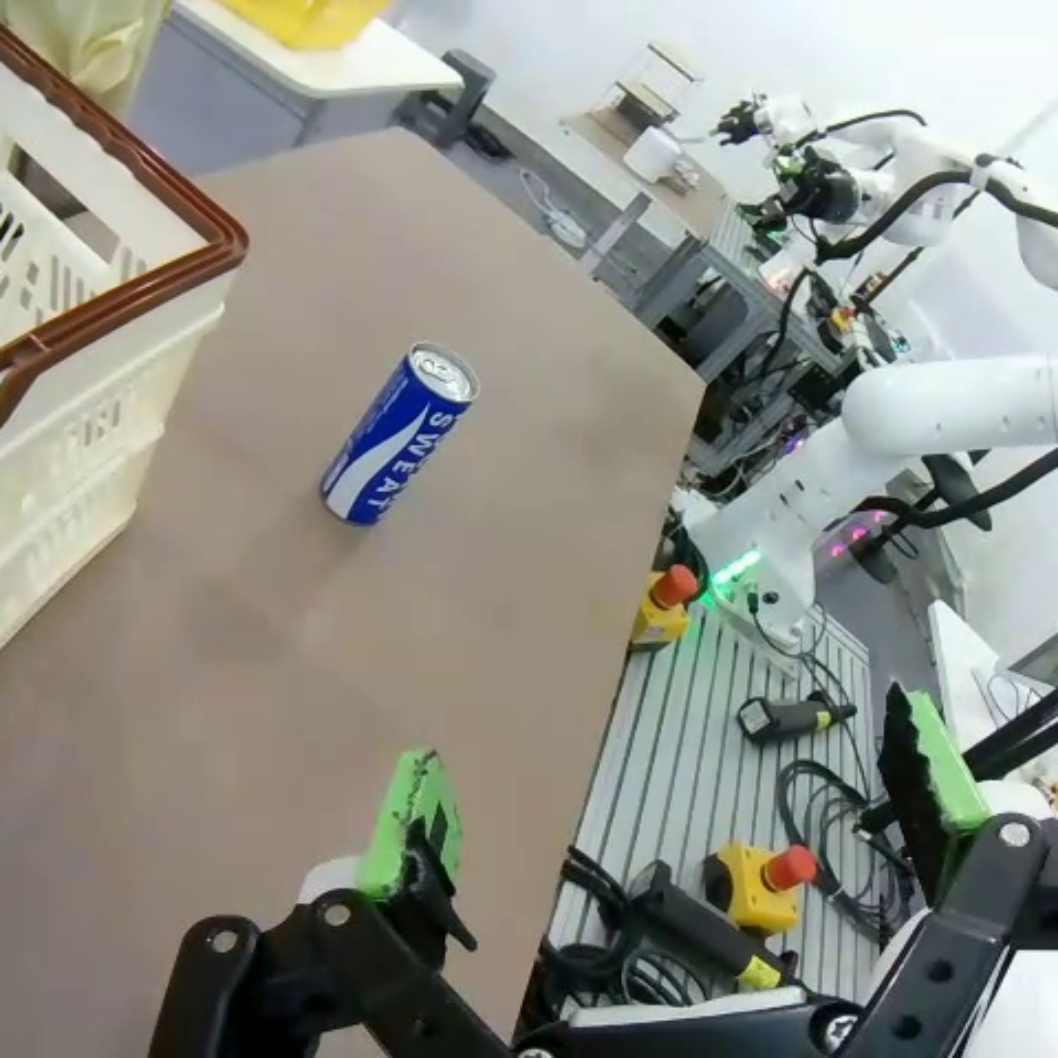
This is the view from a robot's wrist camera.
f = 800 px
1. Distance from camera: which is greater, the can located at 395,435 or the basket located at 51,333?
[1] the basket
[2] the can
[2]
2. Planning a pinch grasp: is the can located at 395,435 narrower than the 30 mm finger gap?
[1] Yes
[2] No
[2]
